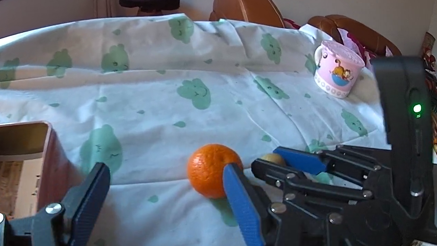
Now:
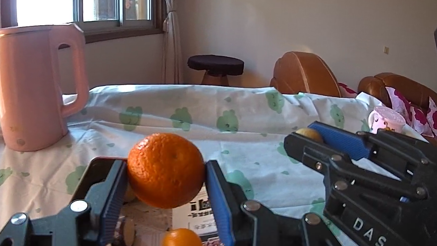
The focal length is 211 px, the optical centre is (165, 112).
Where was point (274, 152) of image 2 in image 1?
[172, 94]
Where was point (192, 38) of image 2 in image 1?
out of view
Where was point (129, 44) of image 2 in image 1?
out of view
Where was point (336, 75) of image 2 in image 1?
[281, 10]
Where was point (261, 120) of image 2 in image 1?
[161, 53]
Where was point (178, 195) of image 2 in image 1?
moved
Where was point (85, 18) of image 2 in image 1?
out of view
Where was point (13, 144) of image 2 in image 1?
out of view
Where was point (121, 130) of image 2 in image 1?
out of view
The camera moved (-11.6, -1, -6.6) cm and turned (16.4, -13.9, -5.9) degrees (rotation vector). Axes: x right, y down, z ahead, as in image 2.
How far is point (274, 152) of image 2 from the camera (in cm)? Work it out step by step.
In image 1: (172, 94)
Lens distortion: too large to triangulate
Depth ≈ 32.6 cm
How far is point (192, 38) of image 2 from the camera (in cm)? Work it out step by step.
In image 1: out of view, so can't triangulate
Depth ≈ 249.2 cm
